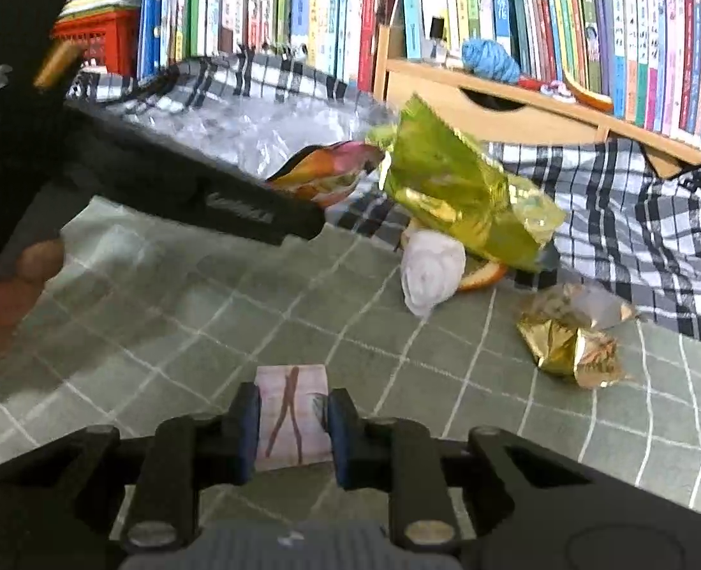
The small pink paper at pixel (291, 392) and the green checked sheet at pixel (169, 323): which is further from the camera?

green checked sheet

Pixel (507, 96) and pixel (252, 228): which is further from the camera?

pixel (507, 96)

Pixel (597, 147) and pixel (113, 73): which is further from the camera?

pixel (113, 73)

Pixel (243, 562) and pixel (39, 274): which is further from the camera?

pixel (39, 274)

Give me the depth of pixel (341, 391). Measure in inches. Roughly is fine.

5

